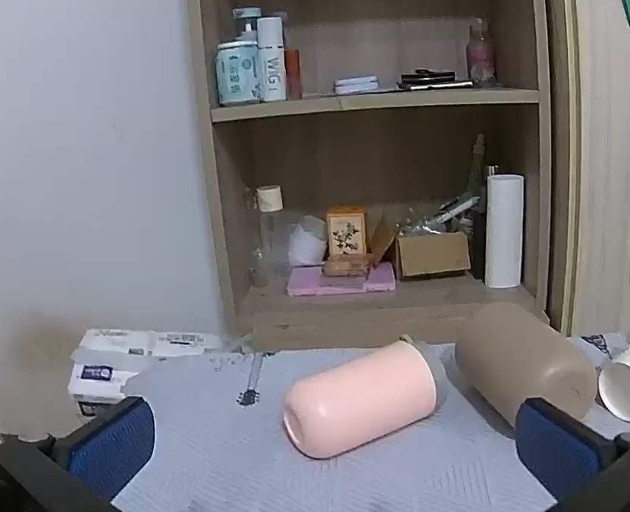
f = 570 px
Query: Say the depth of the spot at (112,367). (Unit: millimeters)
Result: 994 millimeters
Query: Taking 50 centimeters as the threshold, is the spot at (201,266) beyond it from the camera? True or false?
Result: True
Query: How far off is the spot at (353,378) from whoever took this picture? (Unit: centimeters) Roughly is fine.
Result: 40 centimeters
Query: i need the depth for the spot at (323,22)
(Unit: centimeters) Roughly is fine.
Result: 99 centimeters
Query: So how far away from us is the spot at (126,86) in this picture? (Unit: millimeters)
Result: 1116 millimeters
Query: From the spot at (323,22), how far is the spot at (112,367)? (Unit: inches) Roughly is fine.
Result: 30 inches
